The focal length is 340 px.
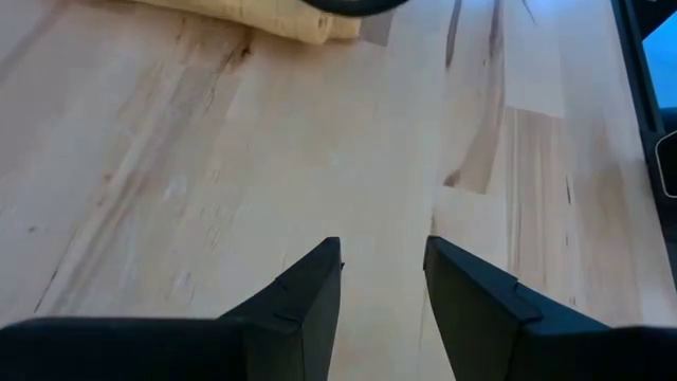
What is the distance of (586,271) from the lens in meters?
0.19

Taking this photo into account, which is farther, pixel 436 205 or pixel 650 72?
pixel 650 72

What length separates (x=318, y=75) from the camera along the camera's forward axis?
0.23 metres

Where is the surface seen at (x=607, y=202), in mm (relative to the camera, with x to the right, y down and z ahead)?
(168, 6, 214)

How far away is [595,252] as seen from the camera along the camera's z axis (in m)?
0.20

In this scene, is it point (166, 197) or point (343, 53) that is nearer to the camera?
point (166, 197)

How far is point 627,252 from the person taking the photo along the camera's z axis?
0.20m

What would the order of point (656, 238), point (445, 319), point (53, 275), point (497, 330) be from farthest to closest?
point (656, 238) → point (53, 275) → point (445, 319) → point (497, 330)

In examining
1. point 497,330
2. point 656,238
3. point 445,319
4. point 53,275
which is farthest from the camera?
point 656,238

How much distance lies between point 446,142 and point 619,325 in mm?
137

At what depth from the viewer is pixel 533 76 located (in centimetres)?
25.4

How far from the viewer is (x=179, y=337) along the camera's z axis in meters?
0.04

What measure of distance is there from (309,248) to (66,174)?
0.14m

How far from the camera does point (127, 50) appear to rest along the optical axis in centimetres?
22.1

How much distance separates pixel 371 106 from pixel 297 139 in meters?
0.06

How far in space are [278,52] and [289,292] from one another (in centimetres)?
20.6

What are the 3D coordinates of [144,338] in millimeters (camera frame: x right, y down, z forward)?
(-21, 15, 36)

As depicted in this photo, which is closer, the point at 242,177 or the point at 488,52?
the point at 242,177

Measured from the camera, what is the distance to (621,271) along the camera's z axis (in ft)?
0.64

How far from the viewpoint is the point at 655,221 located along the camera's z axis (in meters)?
0.21

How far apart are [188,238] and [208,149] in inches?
2.11

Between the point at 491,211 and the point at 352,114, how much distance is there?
10.3cm

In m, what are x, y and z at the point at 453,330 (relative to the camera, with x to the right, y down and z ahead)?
(0.027, 0.033, 0.082)
